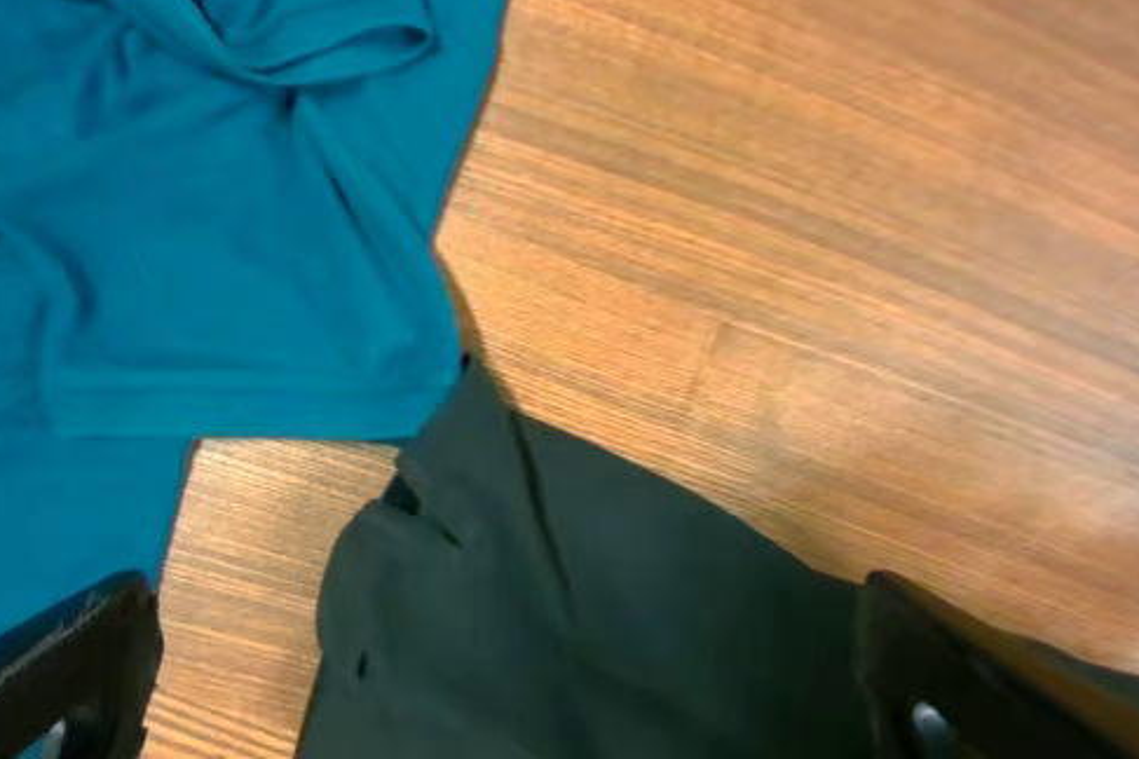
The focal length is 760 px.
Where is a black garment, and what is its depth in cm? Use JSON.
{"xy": [565, 617], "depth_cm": 31.5}
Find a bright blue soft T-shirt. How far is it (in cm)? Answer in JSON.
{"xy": [118, 115], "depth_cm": 28.1}
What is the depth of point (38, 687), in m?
0.072
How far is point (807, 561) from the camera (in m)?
0.331
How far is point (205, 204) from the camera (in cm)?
29.1
